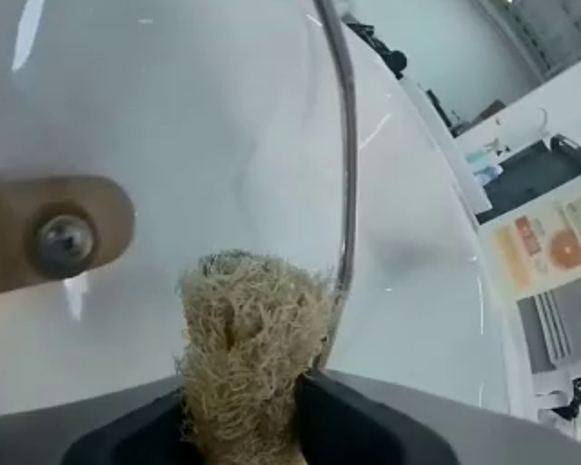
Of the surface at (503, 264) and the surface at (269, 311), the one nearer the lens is the surface at (269, 311).
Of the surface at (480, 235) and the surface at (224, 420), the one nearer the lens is the surface at (224, 420).
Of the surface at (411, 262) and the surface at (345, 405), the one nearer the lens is the surface at (345, 405).
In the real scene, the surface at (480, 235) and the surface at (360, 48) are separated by two hundred fifty-one millimetres, point to point.
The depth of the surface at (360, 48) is two hundred sixty-six millimetres.
